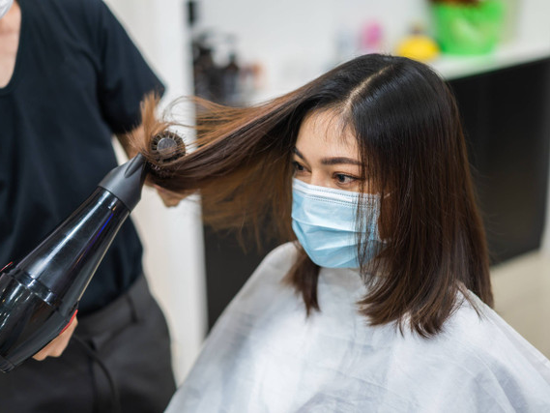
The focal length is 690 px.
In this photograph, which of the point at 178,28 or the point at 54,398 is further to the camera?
the point at 178,28

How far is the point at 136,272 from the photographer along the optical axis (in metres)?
1.39

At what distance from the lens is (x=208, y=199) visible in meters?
1.30

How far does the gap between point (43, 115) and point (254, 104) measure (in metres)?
0.37

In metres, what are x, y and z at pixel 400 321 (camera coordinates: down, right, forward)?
(0.18, 0.20, 1.08)

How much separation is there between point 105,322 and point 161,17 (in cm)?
113

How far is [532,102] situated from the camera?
324 cm

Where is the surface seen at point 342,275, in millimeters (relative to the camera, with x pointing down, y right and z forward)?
(124, 122, 1250)

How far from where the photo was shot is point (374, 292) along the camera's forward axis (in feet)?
3.68

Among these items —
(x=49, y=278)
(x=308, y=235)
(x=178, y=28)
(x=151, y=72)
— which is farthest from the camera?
(x=178, y=28)

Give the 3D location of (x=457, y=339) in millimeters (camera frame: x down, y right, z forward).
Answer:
(198, 271, 1029)

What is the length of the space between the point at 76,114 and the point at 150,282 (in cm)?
116

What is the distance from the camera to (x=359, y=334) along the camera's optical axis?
1.16 metres

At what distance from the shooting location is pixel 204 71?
2.50 m

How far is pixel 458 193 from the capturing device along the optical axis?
1.08m

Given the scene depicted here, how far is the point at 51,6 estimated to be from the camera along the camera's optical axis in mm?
1222

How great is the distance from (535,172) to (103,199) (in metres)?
2.84

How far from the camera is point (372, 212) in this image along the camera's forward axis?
1.04m

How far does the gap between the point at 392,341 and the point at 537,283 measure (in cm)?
231

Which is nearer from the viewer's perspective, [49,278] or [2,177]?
[49,278]

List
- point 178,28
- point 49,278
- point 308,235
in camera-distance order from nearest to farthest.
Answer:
point 49,278 → point 308,235 → point 178,28

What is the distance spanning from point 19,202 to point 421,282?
674 mm

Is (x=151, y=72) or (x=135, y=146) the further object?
(x=151, y=72)
